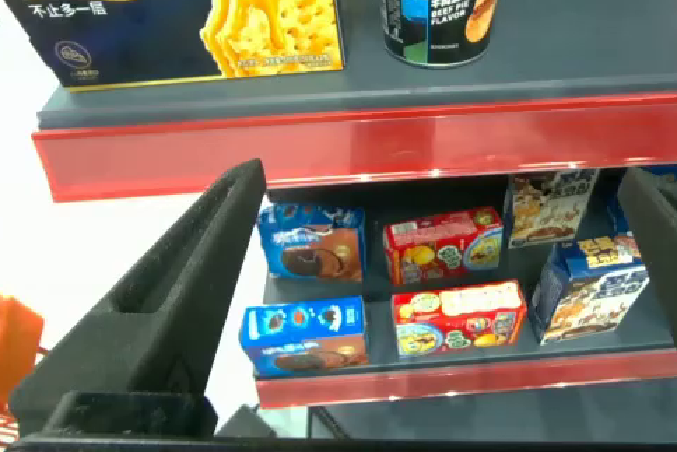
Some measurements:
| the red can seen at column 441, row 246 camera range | 23.7 in. |
